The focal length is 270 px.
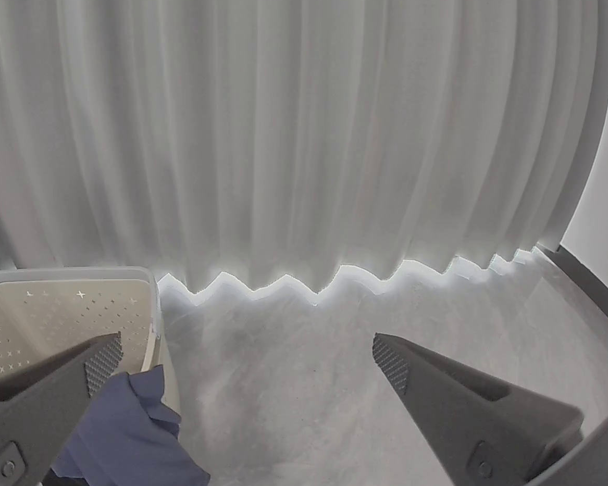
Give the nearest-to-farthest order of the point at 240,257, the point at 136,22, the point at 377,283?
1. the point at 136,22
2. the point at 240,257
3. the point at 377,283

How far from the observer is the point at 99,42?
357 mm

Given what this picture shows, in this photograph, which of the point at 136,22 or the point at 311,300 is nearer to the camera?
the point at 136,22

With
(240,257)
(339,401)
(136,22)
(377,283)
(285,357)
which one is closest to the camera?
(136,22)

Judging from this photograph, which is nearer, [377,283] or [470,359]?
[470,359]

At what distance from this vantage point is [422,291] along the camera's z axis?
964mm

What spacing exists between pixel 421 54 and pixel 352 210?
0.438 meters

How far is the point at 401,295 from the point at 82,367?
3.181 ft

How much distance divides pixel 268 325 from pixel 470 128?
32.10 inches

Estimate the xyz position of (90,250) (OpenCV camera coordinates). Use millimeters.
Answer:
(-669, 47, 702)

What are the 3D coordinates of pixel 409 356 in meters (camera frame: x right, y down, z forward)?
(0.040, 0.042, 0.099)

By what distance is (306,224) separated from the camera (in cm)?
77.4

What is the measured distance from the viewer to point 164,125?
1.730 feet

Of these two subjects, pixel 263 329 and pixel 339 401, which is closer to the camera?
pixel 339 401

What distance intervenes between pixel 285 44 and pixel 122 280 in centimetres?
56.5

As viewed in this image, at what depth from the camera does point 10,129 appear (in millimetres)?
429

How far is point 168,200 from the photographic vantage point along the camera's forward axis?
0.645m

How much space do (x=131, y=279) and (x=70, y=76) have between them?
0.542 m

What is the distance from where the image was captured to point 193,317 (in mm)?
759

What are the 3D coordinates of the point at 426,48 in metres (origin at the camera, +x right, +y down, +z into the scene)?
(0.324, -0.450, 0.549)

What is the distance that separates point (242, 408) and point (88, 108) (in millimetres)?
761

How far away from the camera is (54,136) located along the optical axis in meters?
0.472

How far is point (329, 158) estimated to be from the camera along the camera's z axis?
65.2cm
